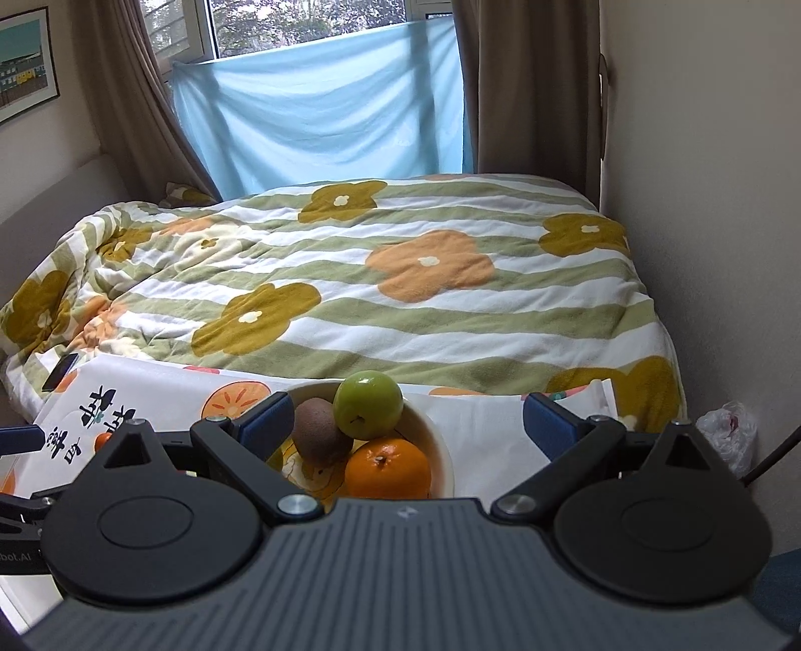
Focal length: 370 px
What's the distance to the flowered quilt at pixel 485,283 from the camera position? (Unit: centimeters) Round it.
77
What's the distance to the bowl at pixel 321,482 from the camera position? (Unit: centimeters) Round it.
28
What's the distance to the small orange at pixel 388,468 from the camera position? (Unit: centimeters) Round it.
23
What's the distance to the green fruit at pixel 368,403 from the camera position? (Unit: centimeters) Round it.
26
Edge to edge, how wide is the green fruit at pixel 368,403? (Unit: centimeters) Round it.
5
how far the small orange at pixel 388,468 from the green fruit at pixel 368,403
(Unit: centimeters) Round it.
5
